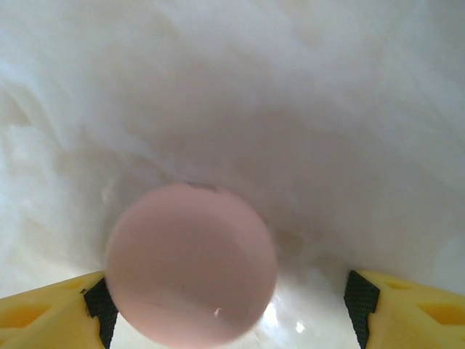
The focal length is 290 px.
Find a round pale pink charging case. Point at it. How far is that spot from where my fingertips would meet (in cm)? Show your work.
Where the fingertips would meet: at (234, 285), depth ~ 9.3 cm
Round pale pink charging case: at (190, 262), depth ~ 8.0 cm
Ahead = object depth - fingertip depth = 8.0 - 9.3 = -1.3 cm
Right of the fingertips ~ -1.2 cm
Down from the fingertips ~ -1.2 cm
Distance = sqrt(ahead**2 + right**2 + down**2) = sqrt((-1.3)**2 + (-1.2)**2 + (-1.2)**2) = 2.1 cm
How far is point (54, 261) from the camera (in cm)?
10.1
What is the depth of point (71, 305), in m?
0.068
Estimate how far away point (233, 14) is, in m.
0.077
